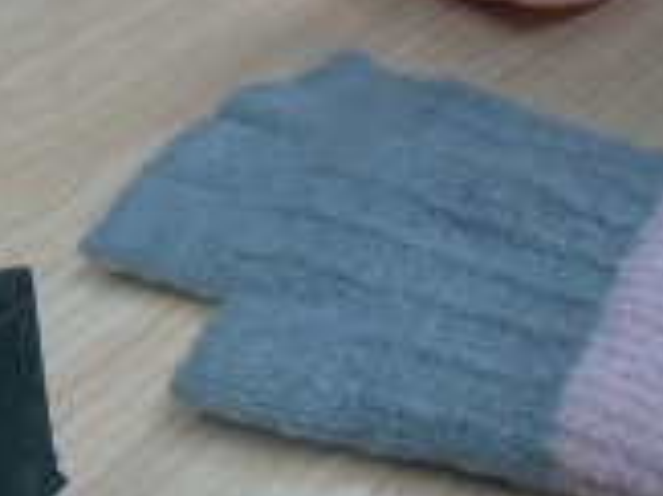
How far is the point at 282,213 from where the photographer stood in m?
0.181

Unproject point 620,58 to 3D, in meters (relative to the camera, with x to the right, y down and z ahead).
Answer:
(0.079, -0.052, 0.239)

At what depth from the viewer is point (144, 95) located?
24.3 cm

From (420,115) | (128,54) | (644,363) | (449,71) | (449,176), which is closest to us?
(644,363)

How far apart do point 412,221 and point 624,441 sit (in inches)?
2.43

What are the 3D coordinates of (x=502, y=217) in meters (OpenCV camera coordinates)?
(0.033, -0.006, 0.170)

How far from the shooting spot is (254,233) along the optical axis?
17.9 centimetres

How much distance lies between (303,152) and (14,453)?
119mm

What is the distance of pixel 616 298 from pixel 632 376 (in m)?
0.017

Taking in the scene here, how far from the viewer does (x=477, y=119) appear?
200mm

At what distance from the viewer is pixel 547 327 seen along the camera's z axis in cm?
15.0

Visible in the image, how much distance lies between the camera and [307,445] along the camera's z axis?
5.97 inches

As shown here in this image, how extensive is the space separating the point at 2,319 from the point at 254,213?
102 millimetres

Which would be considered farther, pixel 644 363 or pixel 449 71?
pixel 449 71

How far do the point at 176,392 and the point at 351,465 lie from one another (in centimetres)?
3.3

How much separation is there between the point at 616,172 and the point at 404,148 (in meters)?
0.045

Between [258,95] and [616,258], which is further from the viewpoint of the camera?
[258,95]

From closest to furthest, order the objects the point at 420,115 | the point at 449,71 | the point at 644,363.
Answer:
the point at 644,363 → the point at 420,115 → the point at 449,71

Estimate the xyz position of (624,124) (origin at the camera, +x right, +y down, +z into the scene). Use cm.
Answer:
(7.3, -3.1, 21.6)

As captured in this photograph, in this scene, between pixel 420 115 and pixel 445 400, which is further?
pixel 420 115

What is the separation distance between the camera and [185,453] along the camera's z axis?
0.502 feet

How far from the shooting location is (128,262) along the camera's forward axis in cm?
18.3

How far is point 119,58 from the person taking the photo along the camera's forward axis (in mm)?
259
